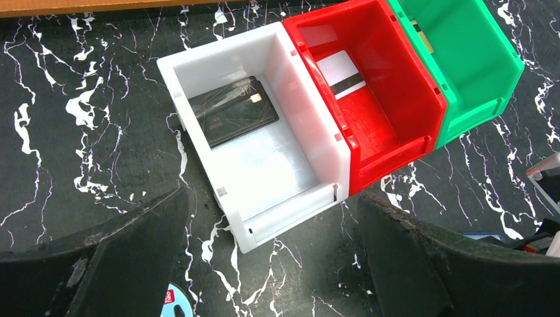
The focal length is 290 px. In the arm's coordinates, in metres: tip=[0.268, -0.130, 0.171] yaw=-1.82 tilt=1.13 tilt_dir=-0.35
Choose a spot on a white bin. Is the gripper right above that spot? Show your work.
White bin: at (277, 170)
Where the gripper would land: (241, 214)
Error right in the image ≈ 0.038 m
Error up in the image ≈ 0.049 m
Image right, in the arm's axes = (cos(yaw), sin(yaw)) = (cos(-1.82), sin(-1.82)) = (-0.247, -0.969)
Image up, in the arm's axes = (-sin(yaw), cos(yaw)) = (0.969, -0.247)
Move = error right × image right + error up × image up = 0.038 × (-0.247, -0.969) + 0.049 × (0.969, -0.247) = (0.038, -0.049) m
Target = tip + move = (0.268, -0.130) + (0.038, -0.049) = (0.306, -0.179) m
Distance to move = √(0.038² + (-0.049)²) = 0.062 m
Lined up (within 0.02 m)? 0.062 ≥ 0.02, so no
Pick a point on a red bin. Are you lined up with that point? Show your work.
Red bin: at (382, 95)
Where the gripper would land: (241, 214)
Error right in the image ≈ 0.166 m
Error up in the image ≈ 0.143 m
Image right, in the arm's axes = (cos(yaw), sin(yaw)) = (cos(-1.82), sin(-1.82)) = (-0.247, -0.969)
Image up, in the arm's axes = (-sin(yaw), cos(yaw)) = (0.969, -0.247)
Move = error right × image right + error up × image up = 0.166 × (-0.247, -0.969) + 0.143 × (0.969, -0.247) = (0.098, -0.196) m
Target = tip + move = (0.268, -0.130) + (0.098, -0.196) = (0.366, -0.326) m
Distance to move = √(0.098² + (-0.196)²) = 0.219 m
Lined up (within 0.02 m)? 0.219 ≥ 0.02, so no
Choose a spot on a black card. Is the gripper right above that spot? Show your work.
Black card: at (234, 110)
Where the gripper would land: (241, 214)
Error right in the image ≈ -0.012 m
Error up in the image ≈ 0.112 m
Image right, in the arm's axes = (cos(yaw), sin(yaw)) = (cos(-1.82), sin(-1.82)) = (-0.247, -0.969)
Image up, in the arm's axes = (-sin(yaw), cos(yaw)) = (0.969, -0.247)
Move = error right × image right + error up × image up = -0.012 × (-0.247, -0.969) + 0.112 × (0.969, -0.247) = (0.111, -0.016) m
Target = tip + move = (0.268, -0.130) + (0.111, -0.016) = (0.379, -0.146) m
Distance to move = √(0.111² + (-0.016)²) = 0.112 m
Lined up (within 0.02 m)? 0.112 ≥ 0.02, so no
